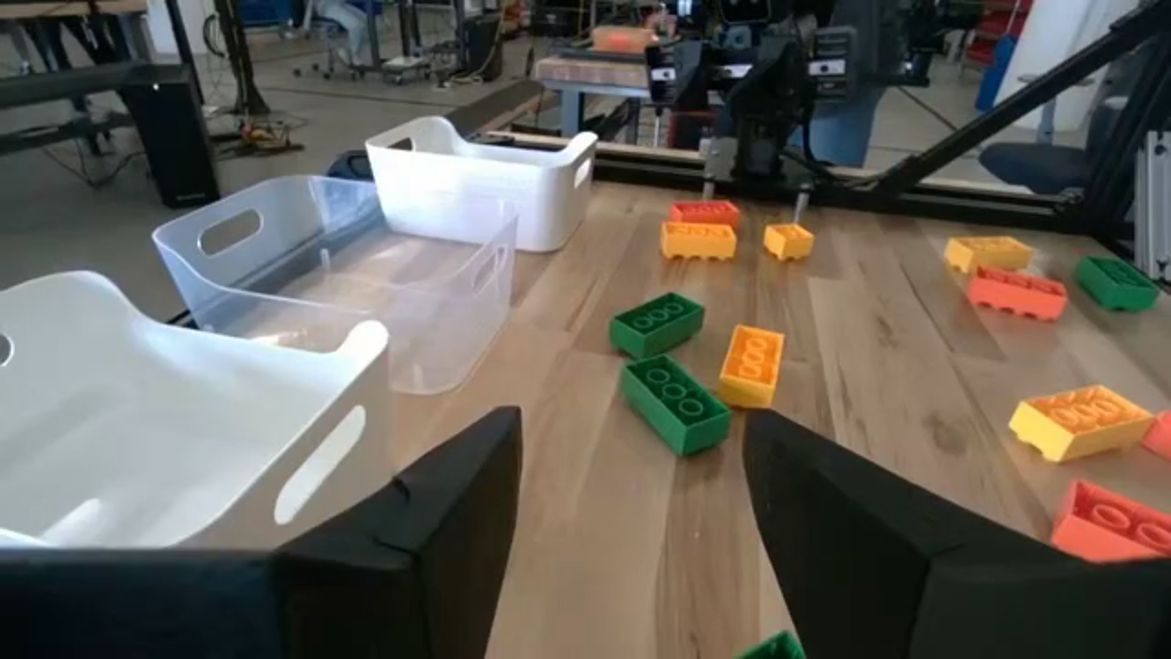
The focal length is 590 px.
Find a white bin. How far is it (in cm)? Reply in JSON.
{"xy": [436, 163], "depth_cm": 51.6}
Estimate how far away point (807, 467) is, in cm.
8.2
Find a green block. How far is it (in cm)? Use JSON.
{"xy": [688, 418], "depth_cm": 31.7}
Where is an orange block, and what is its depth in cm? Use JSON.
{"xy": [1107, 529], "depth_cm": 26.1}
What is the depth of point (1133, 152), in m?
0.588
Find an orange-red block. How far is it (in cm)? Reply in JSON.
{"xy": [1031, 295], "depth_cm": 46.5}
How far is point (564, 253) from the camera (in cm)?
54.4
